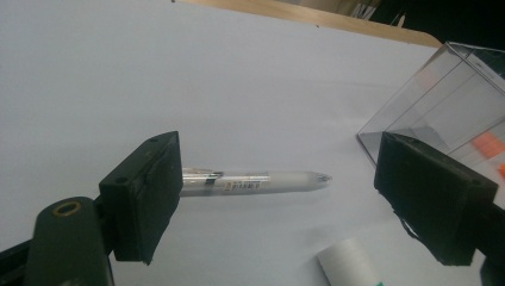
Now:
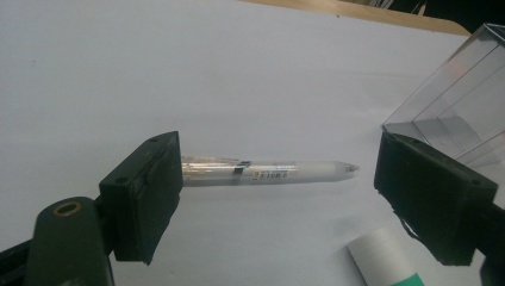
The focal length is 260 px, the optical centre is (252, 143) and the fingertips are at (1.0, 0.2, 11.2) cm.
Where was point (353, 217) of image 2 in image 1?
[324, 227]
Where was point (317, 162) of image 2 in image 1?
[290, 172]
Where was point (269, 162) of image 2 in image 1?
[242, 173]
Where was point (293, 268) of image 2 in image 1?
[263, 280]
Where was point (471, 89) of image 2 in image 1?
[438, 101]
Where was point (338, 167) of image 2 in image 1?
[311, 177]
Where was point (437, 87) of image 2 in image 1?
[409, 97]
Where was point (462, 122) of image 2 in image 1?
[432, 131]
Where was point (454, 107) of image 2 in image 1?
[425, 117]
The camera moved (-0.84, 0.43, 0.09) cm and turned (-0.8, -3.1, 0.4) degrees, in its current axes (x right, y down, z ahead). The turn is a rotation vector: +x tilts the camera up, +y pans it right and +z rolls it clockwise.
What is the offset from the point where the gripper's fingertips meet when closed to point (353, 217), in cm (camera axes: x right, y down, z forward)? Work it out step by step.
In image 1: (324, 227)
Lens distortion: small
With the camera's turn undone = (324, 227) rotated by (0.8, 3.1, -0.4) degrees = (340, 224)
Disparity in x = 340 - 353 = -13 px
Pixels from centre = 340 - 252 = 88 px
Depth = (focal length * move right - pixels from centre * move ahead) / disparity = (260 * (-0.84) - 88 * 0.09) / (-13) = (-218.4 - 7.92) / (-13) = -226.32 / (-13) = 17.4 cm
Right of the camera = (x - centre x) * depth / focal length = (353 - 252) * 17.4 / 260 = 6.8 cm
Down from the camera = (y - centre y) * depth / focal length = (217 - 143) * 17.4 / 260 = 5.0 cm
Offset = (right, down, depth) - fingertips = (6.8, 5.0, 17.4) - (1.0, 0.2, 11.2) = (5.8, 4.8, 6.2) cm
Would closing now pinch that exact spot? no
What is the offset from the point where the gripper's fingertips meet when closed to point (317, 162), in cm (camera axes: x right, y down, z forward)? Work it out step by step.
In image 1: (290, 172)
Lens distortion: small, but the shift is too small to rely on once the turn is undone
Depth by eye ≈ 18.2 cm
Right of the camera = (x - centre x) * depth / focal length = (317 - 252) * 18.2 / 260 = 4.5 cm
Down from the camera = (y - centre y) * depth / focal length = (162 - 143) * 18.2 / 260 = 1.3 cm
Offset = (right, down, depth) - fingertips = (4.5, 1.3, 18.2) - (1.0, 0.2, 11.2) = (3.5, 1.1, 7.0) cm
Would closing now pinch that exact spot? no
